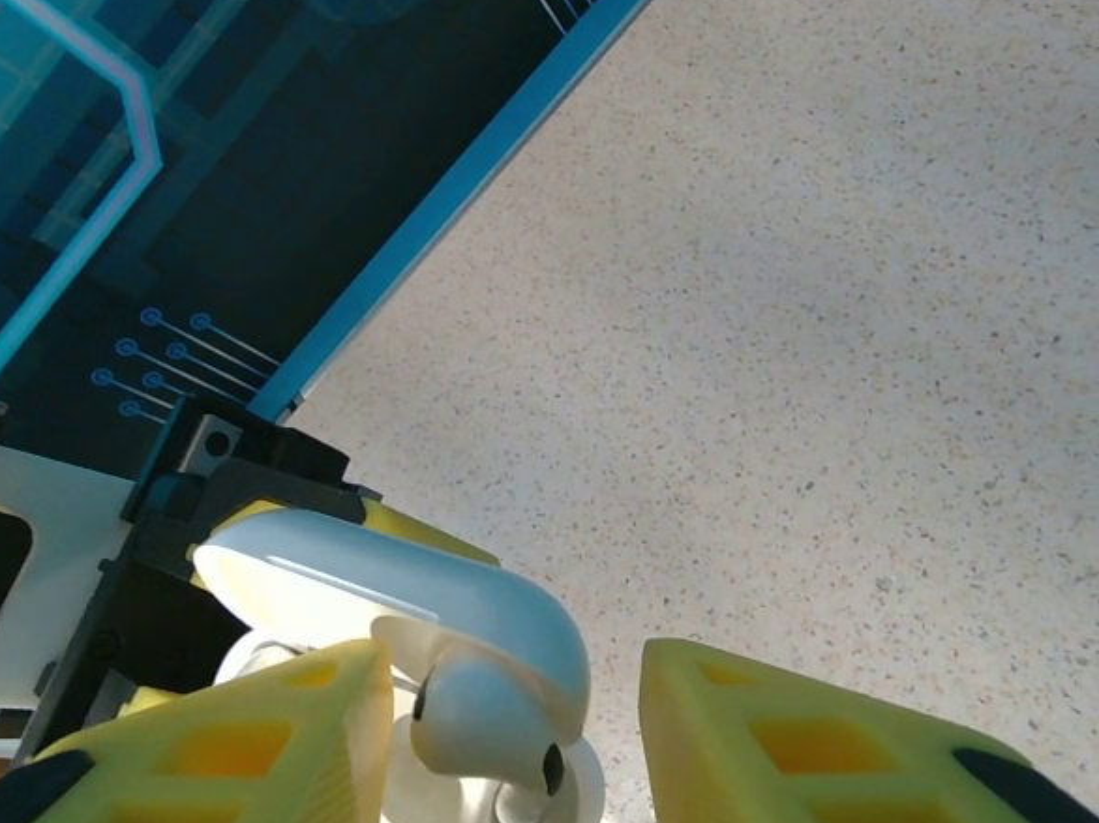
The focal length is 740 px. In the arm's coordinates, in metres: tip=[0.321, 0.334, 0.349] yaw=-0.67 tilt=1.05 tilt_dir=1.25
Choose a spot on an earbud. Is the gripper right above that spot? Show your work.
Earbud: at (482, 713)
Spot straight below the gripper: (516, 674)
Gap right in the image ≈ -0.005 m
Gap up in the image ≈ -0.004 m
Image right, in the arm's axes = (cos(yaw), sin(yaw)) = (cos(-0.67), sin(-0.67)) = (0.784, -0.621)
Image up, in the arm's axes = (-sin(yaw), cos(yaw)) = (0.621, 0.784)
Move = gap right × image right + gap up × image up = -0.005 × (0.784, -0.621) + (-0.004) × (0.621, 0.784) = (-0.006, 0.000) m
New position = tip + move = (0.321, 0.334) + (-0.006, 0.000) = (0.315, 0.334) m
Length of the move = √((-0.006)² + 0.000²) = 0.006 m
Lined up (within 0.02 m)? 0.006 < 0.02, so yes
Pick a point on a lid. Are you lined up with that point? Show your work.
Lid: at (370, 582)
Spot straight below the gripper: (516, 674)
Gap right in the image ≈ -0.018 m
Gap up in the image ≈ 0.014 m
Image right, in the arm's axes = (cos(yaw), sin(yaw)) = (cos(-0.67), sin(-0.67)) = (0.784, -0.621)
Image up, in the arm's axes = (-sin(yaw), cos(yaw)) = (0.621, 0.784)
Move = gap right × image right + gap up × image up = -0.018 × (0.784, -0.621) + 0.014 × (0.621, 0.784) = (-0.005, 0.022) m
New position = tip + move = (0.321, 0.334) + (-0.005, 0.022) = (0.316, 0.356) m
Length of the move = √((-0.005)² + 0.022²) = 0.023 m
Lined up (within 0.02 m)? 0.023 ≥ 0.02, so no
